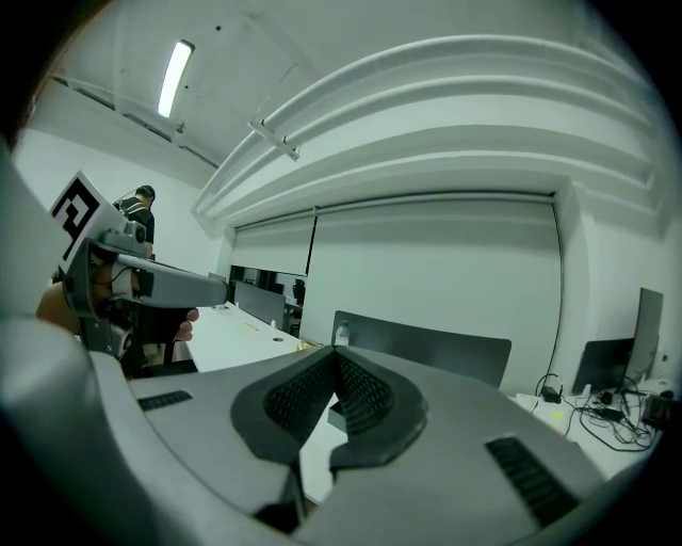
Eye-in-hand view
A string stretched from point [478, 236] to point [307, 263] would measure 128.2 cm.
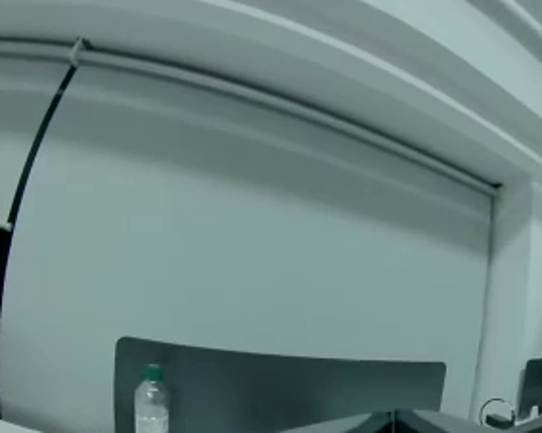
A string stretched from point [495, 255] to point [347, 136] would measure 82.9 cm.
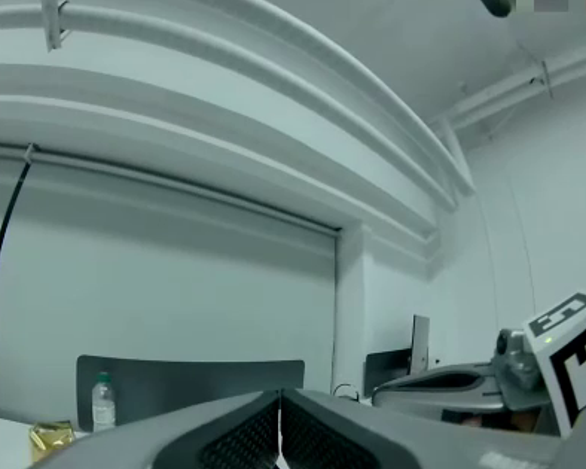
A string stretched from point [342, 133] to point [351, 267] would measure 87.5 cm.
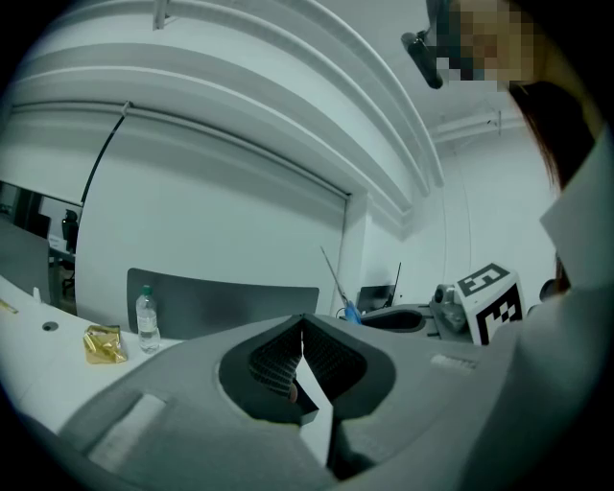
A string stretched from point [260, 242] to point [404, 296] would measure 186.0 cm.
